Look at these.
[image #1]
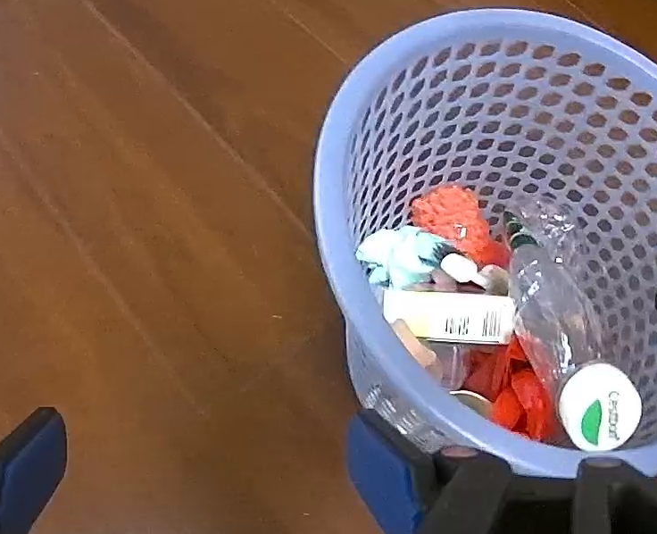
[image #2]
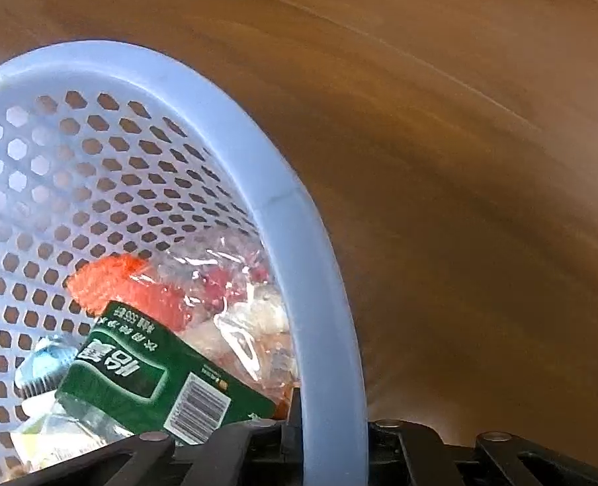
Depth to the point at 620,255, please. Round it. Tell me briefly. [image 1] Roughly 16 inches.
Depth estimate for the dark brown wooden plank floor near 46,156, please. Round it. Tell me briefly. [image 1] Depth: 20 inches.
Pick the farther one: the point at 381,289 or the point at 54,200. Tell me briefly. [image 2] The point at 381,289 is the more distant one.
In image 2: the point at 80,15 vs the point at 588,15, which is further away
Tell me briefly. The point at 80,15 is deeper.
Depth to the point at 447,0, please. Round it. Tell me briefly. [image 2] 14 inches.
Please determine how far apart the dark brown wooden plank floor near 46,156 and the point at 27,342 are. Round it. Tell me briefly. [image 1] It comes to 7 inches.
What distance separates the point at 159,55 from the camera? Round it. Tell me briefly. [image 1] It's 23 inches away.
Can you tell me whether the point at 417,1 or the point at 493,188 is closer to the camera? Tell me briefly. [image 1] The nearer one is the point at 493,188.
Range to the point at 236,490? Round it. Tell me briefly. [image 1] 17 inches from the camera.
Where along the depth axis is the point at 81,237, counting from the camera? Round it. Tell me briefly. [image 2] 9 inches or so.
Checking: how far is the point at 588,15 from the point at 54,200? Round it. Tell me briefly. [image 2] Straight line: 16 inches.
